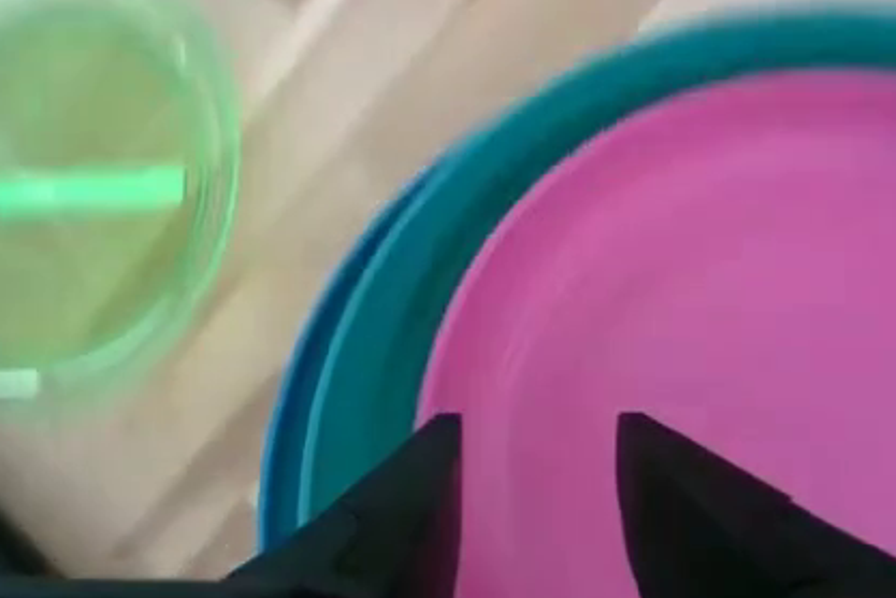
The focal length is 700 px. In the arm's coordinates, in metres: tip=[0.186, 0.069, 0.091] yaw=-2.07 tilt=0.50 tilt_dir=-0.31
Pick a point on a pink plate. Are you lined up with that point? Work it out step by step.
Pink plate: at (826, 267)
Going straight down, the gripper lands at: (542, 431)
Error right in the image: about 0.074 m
Error up in the image: about 0.042 m
Image right, in the arm's axes = (cos(yaw), sin(yaw)) = (cos(-2.07), sin(-2.07)) = (-0.479, -0.878)
Image up, in the arm's axes = (-sin(yaw), cos(yaw)) = (0.878, -0.479)
Move = error right * image right + error up * image up = 0.074 * (-0.479, -0.878) + 0.042 * (0.878, -0.479) = (0.001, -0.085) m
Goal = tip + move = (0.186, 0.069) + (0.001, -0.085) = (0.187, -0.016) m
Distance to move = sqrt(0.001^2 + (-0.085)^2) = 0.085 m
Lined up (within 0.02 m)? 0.085 >= 0.02, so no
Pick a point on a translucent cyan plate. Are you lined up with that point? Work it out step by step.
Translucent cyan plate: at (16, 194)
Going straight down, the gripper lands at: (542, 431)
Error right in the image: about -0.172 m
Error up in the image: about 0.077 m
Image right, in the arm's axes = (cos(yaw), sin(yaw)) = (cos(-2.07), sin(-2.07)) = (-0.479, -0.878)
Image up, in the arm's axes = (-sin(yaw), cos(yaw)) = (0.878, -0.479)
Move = error right * image right + error up * image up = -0.172 * (-0.479, -0.878) + 0.077 * (0.878, -0.479) = (0.150, 0.114) m
Goal = tip + move = (0.186, 0.069) + (0.150, 0.114) = (0.336, 0.183) m
Distance to move = sqrt(0.150^2 + 0.114^2) = 0.188 m
Lined up (within 0.02 m)? 0.188 >= 0.02, so no
